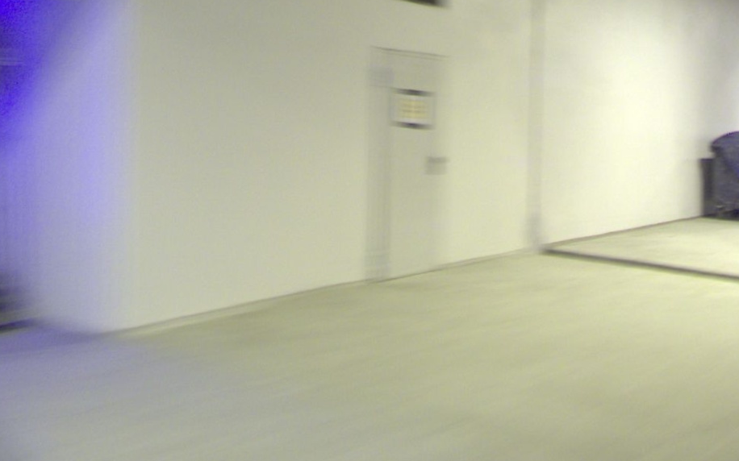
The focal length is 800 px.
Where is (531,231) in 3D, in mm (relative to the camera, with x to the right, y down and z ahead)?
(1804, -13, 9727)

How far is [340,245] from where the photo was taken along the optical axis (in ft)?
23.0

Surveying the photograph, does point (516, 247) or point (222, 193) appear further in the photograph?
point (516, 247)

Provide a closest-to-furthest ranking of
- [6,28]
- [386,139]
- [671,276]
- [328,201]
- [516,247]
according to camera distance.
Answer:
[6,28] → [328,201] → [386,139] → [671,276] → [516,247]

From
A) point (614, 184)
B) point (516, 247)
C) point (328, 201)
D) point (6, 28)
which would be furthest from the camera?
point (614, 184)

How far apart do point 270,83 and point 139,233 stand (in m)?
1.61

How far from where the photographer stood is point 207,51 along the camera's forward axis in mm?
5610

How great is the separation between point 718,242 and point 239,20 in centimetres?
745

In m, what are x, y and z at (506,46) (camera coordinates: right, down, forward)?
(1.47, -1.94, 9.00)

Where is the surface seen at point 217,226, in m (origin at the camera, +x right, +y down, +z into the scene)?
(-1.12, -0.02, 5.84)

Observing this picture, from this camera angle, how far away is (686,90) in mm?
13759

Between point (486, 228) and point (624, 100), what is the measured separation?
4.00 m

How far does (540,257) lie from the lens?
357 inches

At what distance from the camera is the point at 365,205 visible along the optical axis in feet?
23.7

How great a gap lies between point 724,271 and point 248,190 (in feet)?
17.6

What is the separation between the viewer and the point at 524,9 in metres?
9.24

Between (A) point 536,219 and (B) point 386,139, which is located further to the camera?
(A) point 536,219

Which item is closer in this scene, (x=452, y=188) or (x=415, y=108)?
(x=415, y=108)

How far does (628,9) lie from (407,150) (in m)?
5.54

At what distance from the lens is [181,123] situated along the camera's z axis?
5505mm

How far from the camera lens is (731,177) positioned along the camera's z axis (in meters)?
14.4

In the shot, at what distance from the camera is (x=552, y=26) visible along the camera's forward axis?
982cm

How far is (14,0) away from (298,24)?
2259 millimetres
